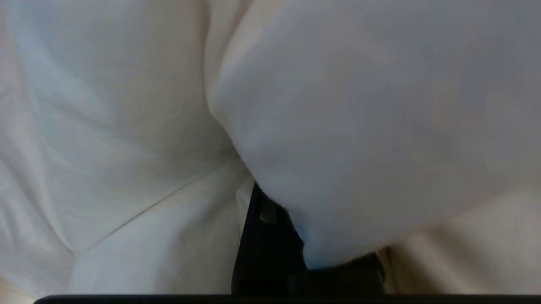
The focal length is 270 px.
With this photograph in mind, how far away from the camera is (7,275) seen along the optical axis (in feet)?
0.708

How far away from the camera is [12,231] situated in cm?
21.2

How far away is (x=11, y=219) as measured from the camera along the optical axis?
21.1 cm

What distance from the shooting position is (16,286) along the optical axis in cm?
21.9
